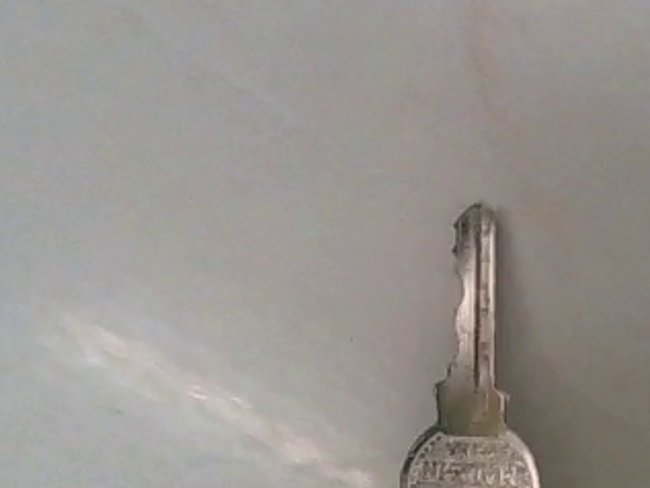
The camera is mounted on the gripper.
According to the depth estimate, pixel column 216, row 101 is 0.101 m from the camera.
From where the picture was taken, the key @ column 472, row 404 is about 0.088 m away.
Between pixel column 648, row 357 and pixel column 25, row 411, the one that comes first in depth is pixel column 648, row 357.
